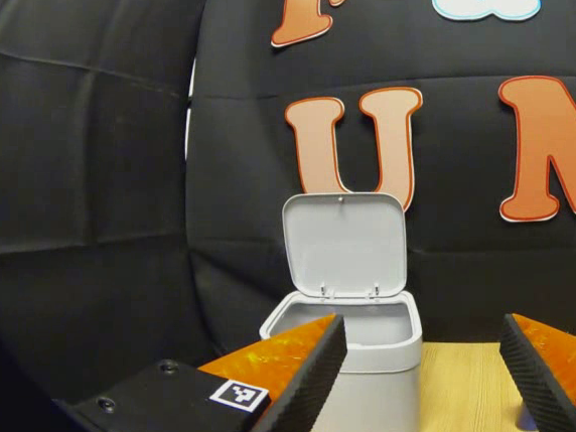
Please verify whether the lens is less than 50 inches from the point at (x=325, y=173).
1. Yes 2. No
1
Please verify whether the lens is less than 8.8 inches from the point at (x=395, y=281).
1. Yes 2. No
2
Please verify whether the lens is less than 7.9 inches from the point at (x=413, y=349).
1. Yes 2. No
2
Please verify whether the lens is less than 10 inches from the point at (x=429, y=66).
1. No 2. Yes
1
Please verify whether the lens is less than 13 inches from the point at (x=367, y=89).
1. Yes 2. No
2
